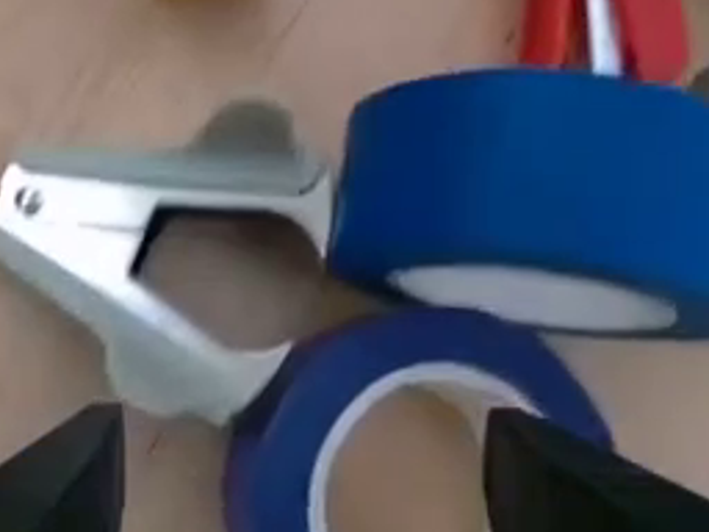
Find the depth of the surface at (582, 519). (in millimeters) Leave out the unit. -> 85
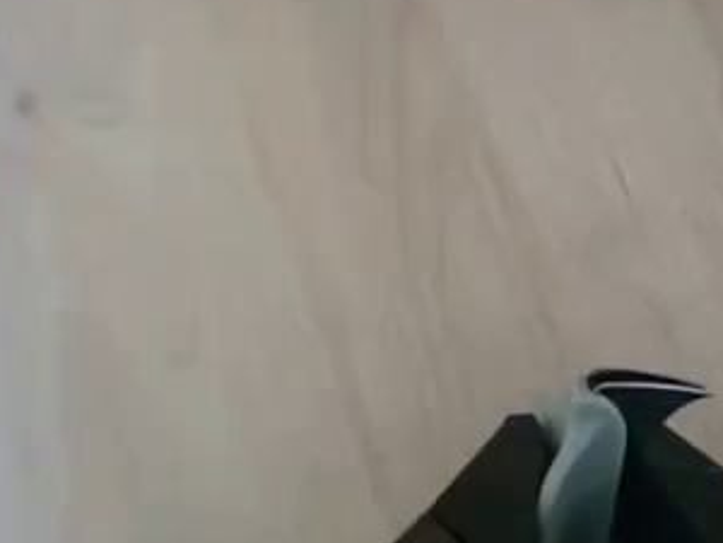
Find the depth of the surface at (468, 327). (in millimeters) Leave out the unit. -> 154
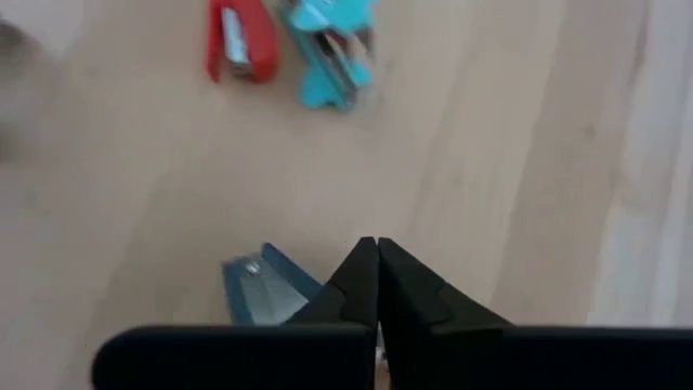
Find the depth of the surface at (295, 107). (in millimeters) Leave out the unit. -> 142
